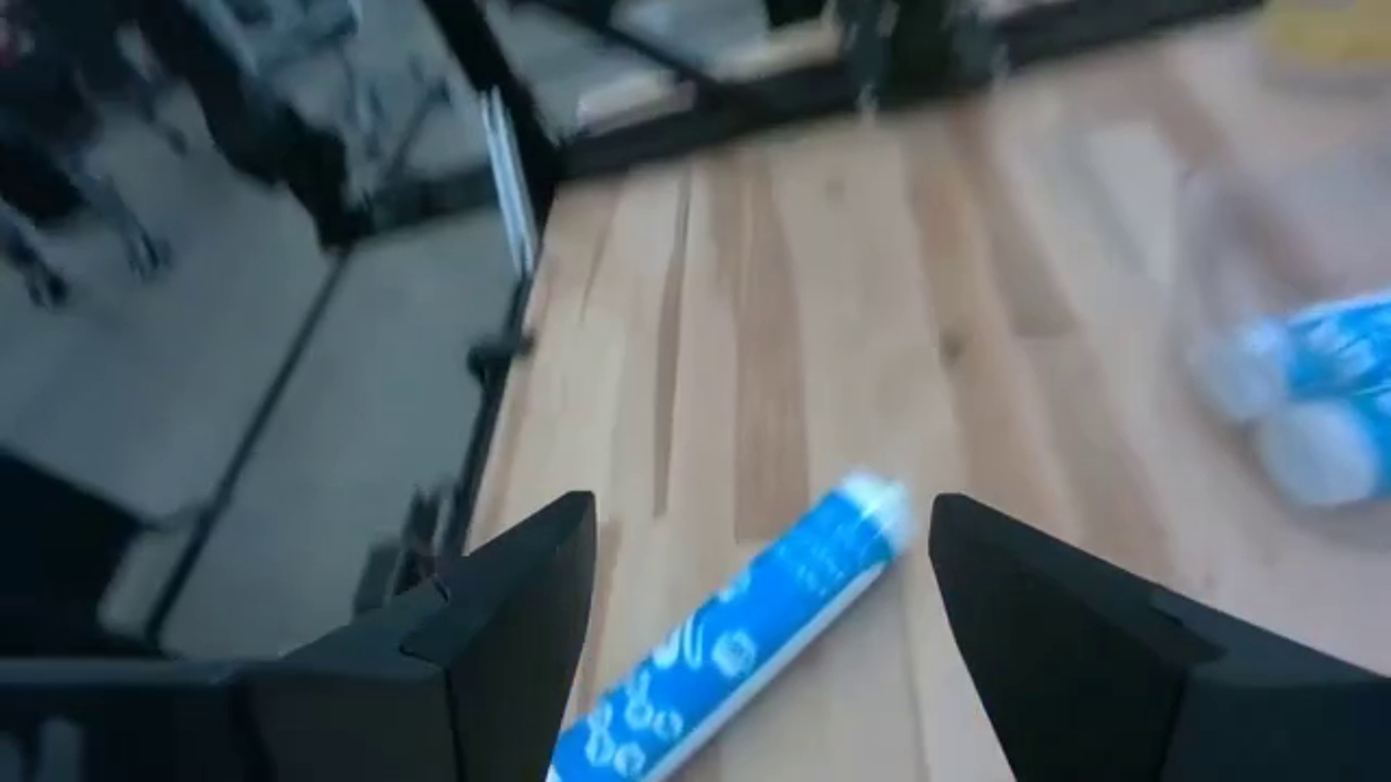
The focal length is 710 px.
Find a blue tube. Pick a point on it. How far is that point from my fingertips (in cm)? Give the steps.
Where the fingertips would meet: pixel (766, 515), depth ≈ 10.9 cm
Blue tube: pixel (727, 650), depth ≈ 32.1 cm
Forward = object depth - fingertip depth = 32.1 - 10.9 = 21.2 cm
Right of the fingertips ≈ 0.3 cm
Down from the fingertips ≈ 9.8 cm
Distance = √(forward² + right² + down²) = √(21.2² + 0.3² + 9.8²) = 23.4 cm
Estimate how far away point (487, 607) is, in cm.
6.8
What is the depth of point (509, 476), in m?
0.49
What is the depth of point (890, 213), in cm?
53.0
